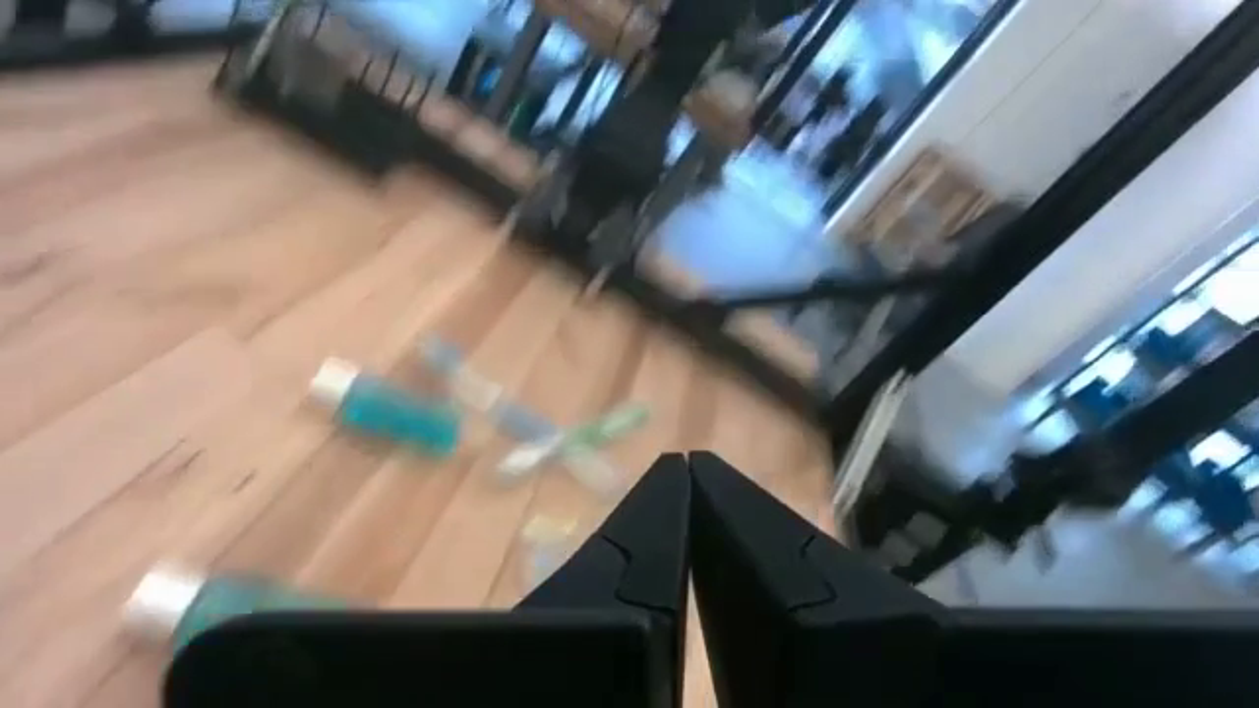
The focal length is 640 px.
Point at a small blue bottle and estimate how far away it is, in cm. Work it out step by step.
Position in the image: (378, 410)
Edges: (314, 379), (457, 440)
Apparent span = sqrt((457 - 314)^2 + (440 - 379)^2) = 155 px
Physical span ≈ 9.0 cm
Distance = focal length * physical span / apparent span = 640 * 9.0 / 155 = 37.2 cm
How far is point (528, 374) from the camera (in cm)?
51.0
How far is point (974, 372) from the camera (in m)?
4.223
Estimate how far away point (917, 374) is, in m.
0.662
